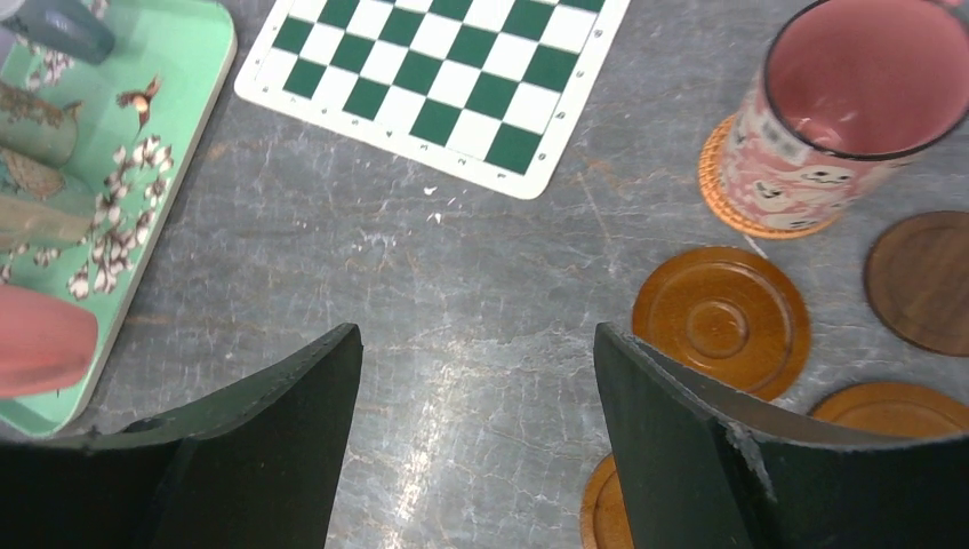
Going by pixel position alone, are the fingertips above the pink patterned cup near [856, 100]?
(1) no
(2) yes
(1)

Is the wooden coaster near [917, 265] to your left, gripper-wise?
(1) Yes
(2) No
(2)

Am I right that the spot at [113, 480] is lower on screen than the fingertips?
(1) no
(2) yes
(2)

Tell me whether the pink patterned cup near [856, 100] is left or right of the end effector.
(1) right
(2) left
(1)

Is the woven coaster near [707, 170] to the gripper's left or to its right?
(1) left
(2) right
(2)

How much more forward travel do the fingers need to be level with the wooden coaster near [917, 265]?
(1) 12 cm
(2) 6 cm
(1)

